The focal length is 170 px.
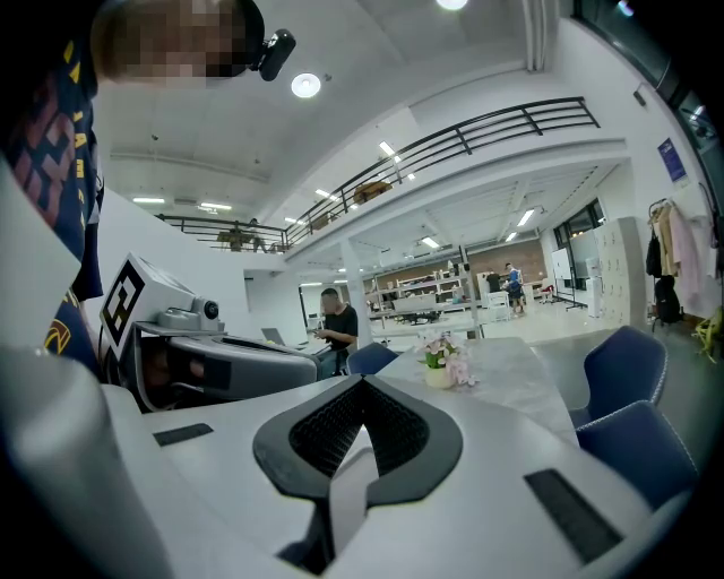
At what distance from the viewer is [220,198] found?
4747 millimetres

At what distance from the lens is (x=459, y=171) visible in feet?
6.425

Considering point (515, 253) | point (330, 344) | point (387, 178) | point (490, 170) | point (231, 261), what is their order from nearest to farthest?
1. point (330, 344)
2. point (490, 170)
3. point (231, 261)
4. point (387, 178)
5. point (515, 253)

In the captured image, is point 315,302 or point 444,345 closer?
point 444,345

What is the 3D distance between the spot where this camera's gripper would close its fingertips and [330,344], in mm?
1429

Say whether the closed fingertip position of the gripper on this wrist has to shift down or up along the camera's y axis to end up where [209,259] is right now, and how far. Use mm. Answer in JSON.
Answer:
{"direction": "up", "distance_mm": 584}

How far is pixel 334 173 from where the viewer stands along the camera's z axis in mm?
4658

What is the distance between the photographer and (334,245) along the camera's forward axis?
3.769 metres

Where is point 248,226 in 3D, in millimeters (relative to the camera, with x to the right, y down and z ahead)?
(-3368, -1966, 4309)

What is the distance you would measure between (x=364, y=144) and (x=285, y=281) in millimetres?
4846

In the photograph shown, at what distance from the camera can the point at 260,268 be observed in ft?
13.802

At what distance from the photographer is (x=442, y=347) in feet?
1.724

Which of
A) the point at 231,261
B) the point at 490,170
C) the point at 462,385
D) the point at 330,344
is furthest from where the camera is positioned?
the point at 231,261

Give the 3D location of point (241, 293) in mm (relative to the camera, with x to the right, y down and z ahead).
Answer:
(-2031, 1, 2522)

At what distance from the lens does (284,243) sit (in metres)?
5.120

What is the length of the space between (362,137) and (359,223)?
2.542 m

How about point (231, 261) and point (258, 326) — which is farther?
point (258, 326)

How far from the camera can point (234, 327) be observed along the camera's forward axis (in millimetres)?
2281

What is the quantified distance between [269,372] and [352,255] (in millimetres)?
3412

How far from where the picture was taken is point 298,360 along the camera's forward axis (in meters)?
0.108

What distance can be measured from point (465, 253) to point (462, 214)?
186.2cm

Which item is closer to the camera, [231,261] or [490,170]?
[490,170]

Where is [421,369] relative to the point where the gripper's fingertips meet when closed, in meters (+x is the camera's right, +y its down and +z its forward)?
(0.272, 0.290, 0.608)

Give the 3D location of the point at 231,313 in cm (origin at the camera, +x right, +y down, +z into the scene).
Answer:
(-205.7, 32.0, 229.0)

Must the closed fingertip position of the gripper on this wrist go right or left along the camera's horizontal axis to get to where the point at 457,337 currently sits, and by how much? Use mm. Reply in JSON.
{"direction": "right", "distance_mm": 335}

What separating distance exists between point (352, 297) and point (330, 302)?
69.43 inches

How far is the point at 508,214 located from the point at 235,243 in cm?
738.1
